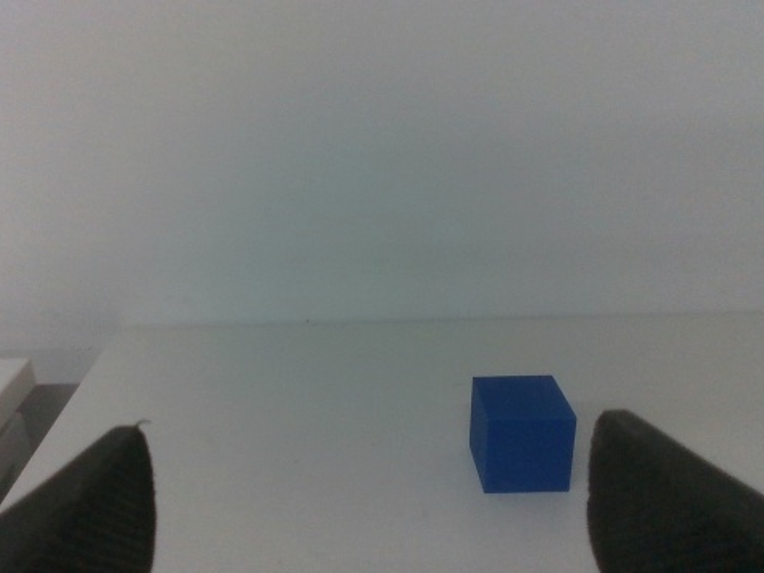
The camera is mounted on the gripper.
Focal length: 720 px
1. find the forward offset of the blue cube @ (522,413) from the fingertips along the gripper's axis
~26.2 cm
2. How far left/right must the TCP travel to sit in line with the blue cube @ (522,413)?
right: 9.8 cm
